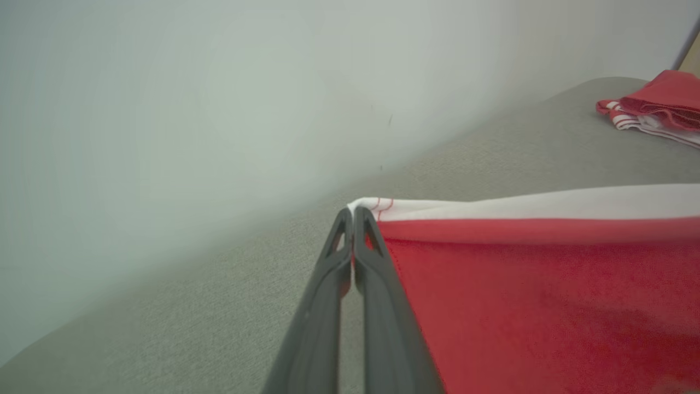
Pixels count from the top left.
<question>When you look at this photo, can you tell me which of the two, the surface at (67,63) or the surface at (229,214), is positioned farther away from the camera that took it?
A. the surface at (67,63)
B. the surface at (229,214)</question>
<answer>B</answer>
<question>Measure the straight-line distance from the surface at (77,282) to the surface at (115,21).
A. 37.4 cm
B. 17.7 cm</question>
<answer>A</answer>
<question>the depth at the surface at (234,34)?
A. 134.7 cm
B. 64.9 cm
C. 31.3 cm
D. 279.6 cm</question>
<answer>C</answer>
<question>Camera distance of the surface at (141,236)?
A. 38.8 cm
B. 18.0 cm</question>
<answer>A</answer>
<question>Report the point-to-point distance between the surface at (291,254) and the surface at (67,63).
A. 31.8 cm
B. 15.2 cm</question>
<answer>A</answer>
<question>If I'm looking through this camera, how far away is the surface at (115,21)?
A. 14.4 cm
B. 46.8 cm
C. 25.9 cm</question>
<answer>C</answer>
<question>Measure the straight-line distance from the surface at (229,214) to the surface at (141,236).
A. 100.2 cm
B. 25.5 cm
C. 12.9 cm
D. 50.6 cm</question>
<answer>C</answer>
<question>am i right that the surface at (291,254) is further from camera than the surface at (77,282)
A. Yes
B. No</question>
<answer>B</answer>
